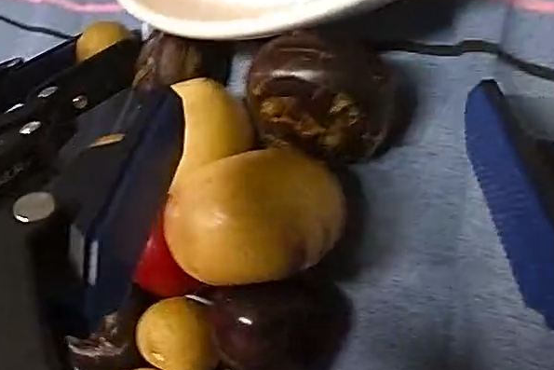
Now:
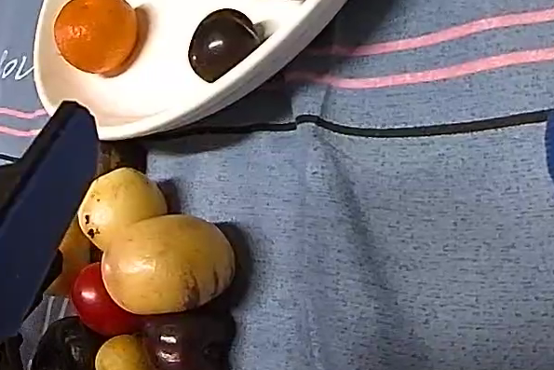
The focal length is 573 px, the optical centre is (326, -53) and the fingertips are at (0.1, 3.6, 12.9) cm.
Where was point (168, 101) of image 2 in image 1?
out of view
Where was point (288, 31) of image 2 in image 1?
out of view
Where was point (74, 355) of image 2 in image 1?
[110, 313]
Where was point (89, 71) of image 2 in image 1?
out of view
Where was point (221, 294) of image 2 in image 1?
[320, 262]
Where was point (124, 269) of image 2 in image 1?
[198, 222]
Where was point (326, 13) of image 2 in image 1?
out of view
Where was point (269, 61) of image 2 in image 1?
out of view
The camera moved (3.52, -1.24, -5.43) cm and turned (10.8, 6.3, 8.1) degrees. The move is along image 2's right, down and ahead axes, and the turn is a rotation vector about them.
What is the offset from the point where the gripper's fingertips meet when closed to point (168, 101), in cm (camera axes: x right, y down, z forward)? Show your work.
Match in image 1: out of view, so can't triangulate
Depth ~ 24.2 cm
Right of the camera ~ -7.0 cm
Down from the camera ~ 6.9 cm
Offset = (right, down, depth) - fingertips = (-7.0, 6.9, 24.2) - (0.1, 3.6, 12.9) = (-7.1, 3.3, 11.3) cm
Between the fingers? no
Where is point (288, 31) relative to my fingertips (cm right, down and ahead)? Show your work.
Match in image 1: out of view, so can't triangulate
Depth ~ 18.3 cm
Right of the camera = (x - centre x) * depth / focal length = (288 - 326) * 18.3 / 573 = -1.2 cm
Down from the camera = (y - centre y) * depth / focal length = (31 - (-53)) * 18.3 / 573 = 2.7 cm
Offset = (right, down, depth) - fingertips = (-1.2, 2.7, 18.3) - (0.1, 3.6, 12.9) = (-1.3, -0.9, 5.4) cm
Between the fingers? no
